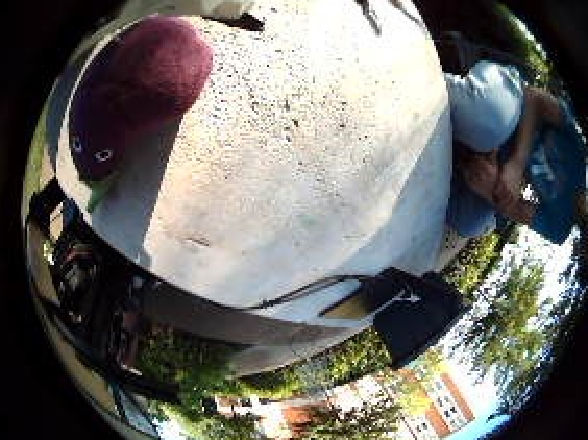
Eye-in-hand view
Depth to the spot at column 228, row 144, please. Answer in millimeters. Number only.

129

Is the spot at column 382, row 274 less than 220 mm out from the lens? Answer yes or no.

No

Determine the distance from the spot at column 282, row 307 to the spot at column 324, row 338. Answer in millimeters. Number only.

3095

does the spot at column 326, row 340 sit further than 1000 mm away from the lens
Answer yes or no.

Yes

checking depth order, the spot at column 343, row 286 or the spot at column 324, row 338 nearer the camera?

spot at column 343, row 286

